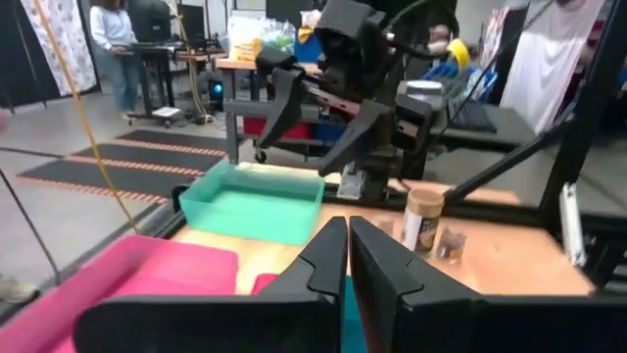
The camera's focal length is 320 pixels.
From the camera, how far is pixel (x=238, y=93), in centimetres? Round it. 264 cm
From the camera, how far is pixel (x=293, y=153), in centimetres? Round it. 310 cm
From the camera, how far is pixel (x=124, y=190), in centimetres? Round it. 255 cm
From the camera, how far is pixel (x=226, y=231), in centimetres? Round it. 60 cm
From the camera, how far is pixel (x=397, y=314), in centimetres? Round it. 6 cm
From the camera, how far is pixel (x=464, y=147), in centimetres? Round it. 111 cm
